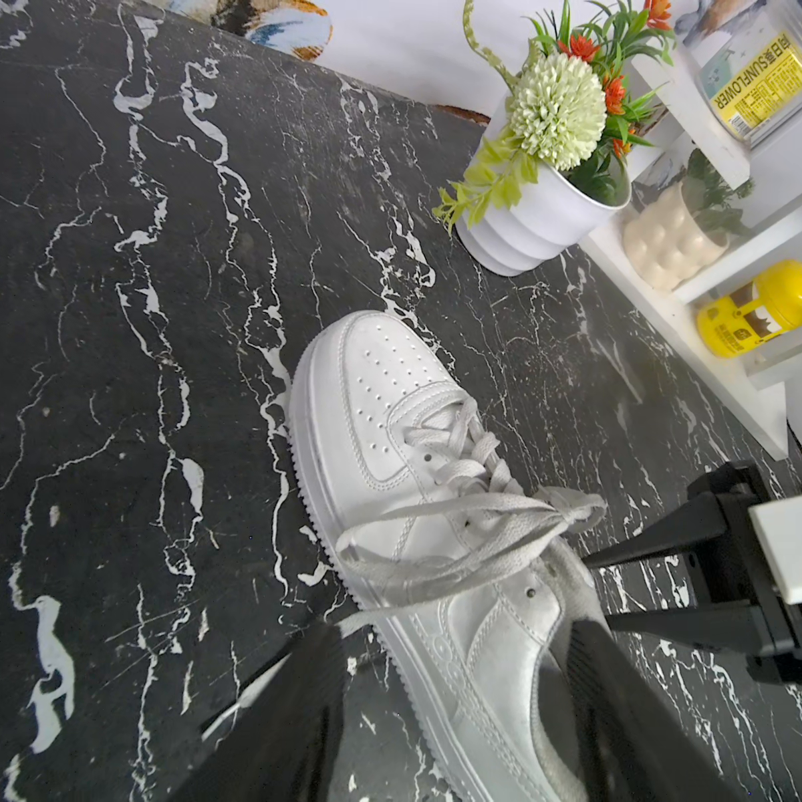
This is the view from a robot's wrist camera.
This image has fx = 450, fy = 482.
the shoe forward separation from the fingertips along the gripper's pointing direction:
9 centimeters
